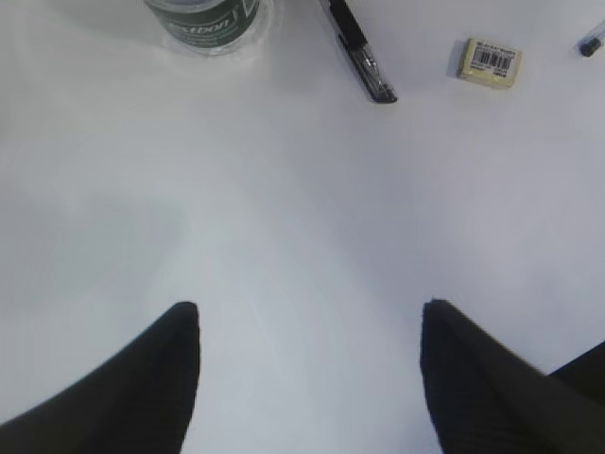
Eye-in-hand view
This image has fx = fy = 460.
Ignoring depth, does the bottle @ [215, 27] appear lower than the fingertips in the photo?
No.
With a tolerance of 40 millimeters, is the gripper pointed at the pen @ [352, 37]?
No.
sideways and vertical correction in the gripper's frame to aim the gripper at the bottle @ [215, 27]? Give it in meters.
Left 0.046 meters, up 0.075 meters.
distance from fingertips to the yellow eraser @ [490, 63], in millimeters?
About 228 millimeters.
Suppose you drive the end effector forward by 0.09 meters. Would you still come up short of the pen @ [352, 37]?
Yes.
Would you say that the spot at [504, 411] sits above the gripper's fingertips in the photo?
No.
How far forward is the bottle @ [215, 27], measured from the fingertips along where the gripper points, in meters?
About 0.144 meters.
